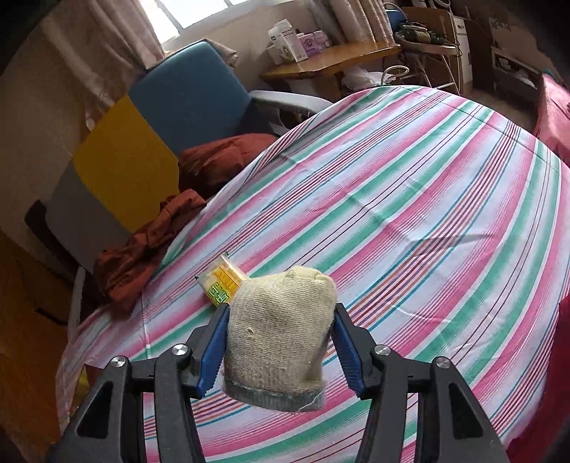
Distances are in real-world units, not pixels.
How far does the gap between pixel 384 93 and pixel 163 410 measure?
554 millimetres

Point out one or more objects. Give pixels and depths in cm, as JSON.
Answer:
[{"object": "rolled beige sock", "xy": [280, 331], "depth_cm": 9.3}, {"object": "yellow snack packet", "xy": [223, 283], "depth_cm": 24.5}]

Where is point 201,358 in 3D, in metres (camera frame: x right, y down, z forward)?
(-0.029, 0.041, 0.071)

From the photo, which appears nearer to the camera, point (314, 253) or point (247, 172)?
point (314, 253)

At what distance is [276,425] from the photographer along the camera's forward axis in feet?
0.501

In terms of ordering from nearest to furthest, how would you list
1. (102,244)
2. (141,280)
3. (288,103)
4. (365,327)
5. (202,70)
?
(365,327) → (141,280) → (288,103) → (202,70) → (102,244)

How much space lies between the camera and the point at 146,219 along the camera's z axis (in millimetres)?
808

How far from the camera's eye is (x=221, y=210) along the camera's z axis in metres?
0.350

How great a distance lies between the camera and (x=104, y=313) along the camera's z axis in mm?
373

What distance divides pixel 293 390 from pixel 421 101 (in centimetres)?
50.5

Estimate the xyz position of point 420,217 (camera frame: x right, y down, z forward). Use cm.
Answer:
(15.3, -3.4, 20.1)

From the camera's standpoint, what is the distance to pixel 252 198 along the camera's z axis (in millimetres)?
331

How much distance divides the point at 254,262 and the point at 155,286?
0.198 meters

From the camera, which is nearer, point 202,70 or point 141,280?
point 141,280

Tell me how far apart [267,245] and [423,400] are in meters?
0.237

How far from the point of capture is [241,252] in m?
0.284

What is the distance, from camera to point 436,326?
0.471 ft

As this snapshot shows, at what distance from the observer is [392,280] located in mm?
185
